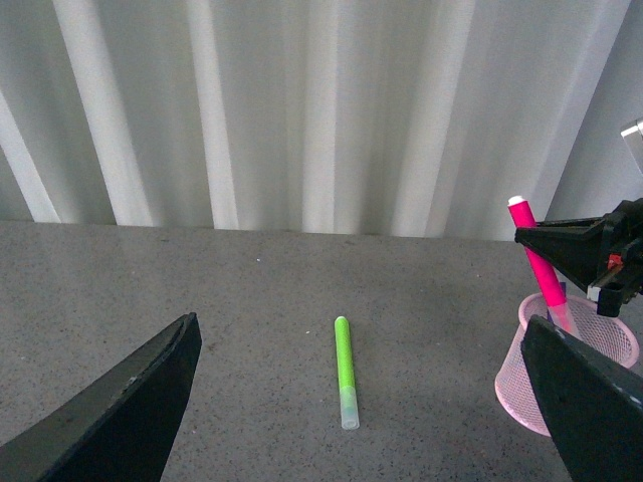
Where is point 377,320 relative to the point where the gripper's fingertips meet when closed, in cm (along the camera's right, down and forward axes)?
(5.9, 6.8, 38.2)

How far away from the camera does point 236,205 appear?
2.040ft

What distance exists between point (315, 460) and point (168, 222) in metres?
0.485

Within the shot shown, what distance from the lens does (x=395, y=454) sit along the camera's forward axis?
340 millimetres

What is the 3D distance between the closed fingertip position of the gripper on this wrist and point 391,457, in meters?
0.288

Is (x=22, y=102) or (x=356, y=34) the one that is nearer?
(x=356, y=34)

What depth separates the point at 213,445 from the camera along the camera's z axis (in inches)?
13.38

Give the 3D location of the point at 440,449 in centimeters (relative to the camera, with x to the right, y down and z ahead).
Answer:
(10.4, 17.6, 34.6)

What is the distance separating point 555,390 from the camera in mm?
87

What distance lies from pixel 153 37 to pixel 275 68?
0.168 meters

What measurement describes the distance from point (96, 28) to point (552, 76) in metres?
0.582

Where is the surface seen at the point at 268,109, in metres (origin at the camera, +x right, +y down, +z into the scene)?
(-0.077, -0.200, 0.583)

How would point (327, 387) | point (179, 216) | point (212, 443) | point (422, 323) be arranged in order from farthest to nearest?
point (179, 216), point (422, 323), point (327, 387), point (212, 443)

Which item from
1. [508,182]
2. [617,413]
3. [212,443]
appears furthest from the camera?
[508,182]

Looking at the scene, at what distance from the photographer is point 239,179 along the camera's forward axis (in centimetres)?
60.3

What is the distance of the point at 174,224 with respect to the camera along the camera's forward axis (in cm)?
69.3

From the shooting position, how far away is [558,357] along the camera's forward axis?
3.38 inches

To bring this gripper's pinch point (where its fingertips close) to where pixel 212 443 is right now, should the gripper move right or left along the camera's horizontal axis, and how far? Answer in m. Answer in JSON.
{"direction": "left", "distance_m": 0.102}

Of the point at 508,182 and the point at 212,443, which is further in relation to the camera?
the point at 508,182

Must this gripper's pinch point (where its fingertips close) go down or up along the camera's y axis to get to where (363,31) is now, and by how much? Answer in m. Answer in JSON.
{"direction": "up", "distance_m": 0.292}

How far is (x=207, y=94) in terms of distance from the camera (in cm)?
53.1

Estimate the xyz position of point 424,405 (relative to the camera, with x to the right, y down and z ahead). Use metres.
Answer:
(0.099, 0.152, 0.383)

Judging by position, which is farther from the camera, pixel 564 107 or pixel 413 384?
pixel 564 107

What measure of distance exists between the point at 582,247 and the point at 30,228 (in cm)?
74.1

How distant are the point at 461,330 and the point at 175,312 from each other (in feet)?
1.125

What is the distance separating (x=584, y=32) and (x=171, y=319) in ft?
1.978

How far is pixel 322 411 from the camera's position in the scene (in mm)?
373
